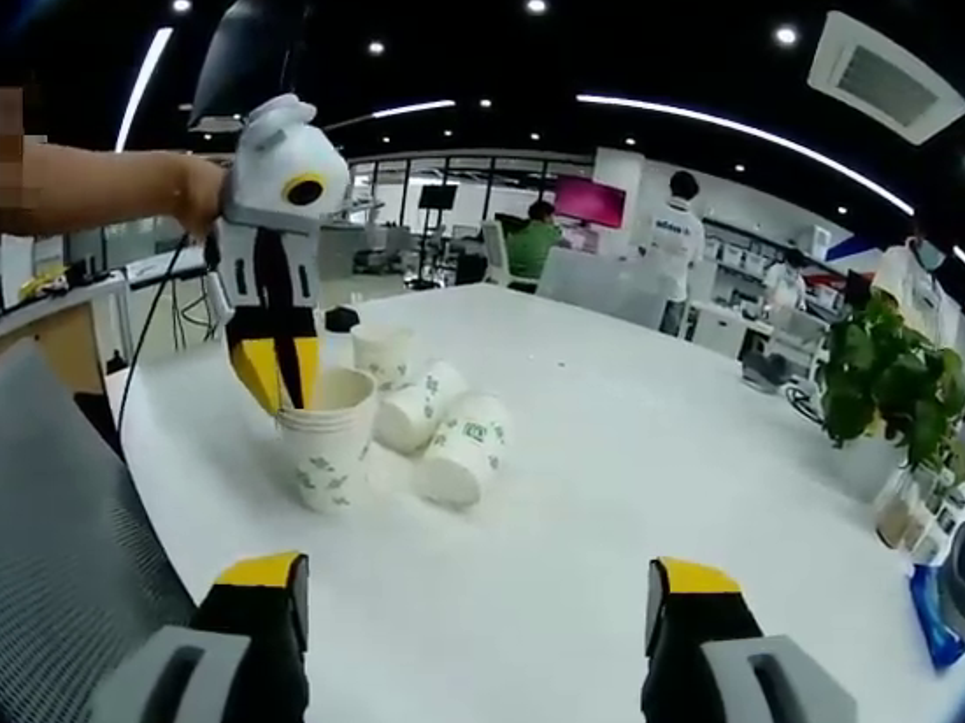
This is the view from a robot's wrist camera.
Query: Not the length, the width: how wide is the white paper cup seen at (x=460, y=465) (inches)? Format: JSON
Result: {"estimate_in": 2.1}
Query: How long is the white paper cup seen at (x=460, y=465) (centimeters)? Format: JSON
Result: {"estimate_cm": 9.7}
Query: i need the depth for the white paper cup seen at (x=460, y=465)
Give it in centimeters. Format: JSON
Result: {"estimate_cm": 26.2}
